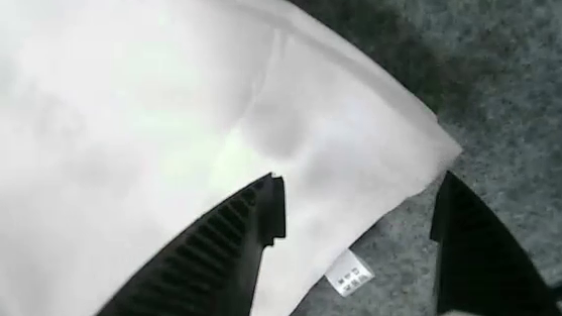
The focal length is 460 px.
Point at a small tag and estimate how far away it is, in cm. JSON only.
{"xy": [349, 276], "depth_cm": 16.1}
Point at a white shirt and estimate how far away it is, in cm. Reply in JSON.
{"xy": [182, 95], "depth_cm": 14.4}
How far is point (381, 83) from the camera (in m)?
0.129
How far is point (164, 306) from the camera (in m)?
0.084
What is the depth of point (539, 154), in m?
0.135
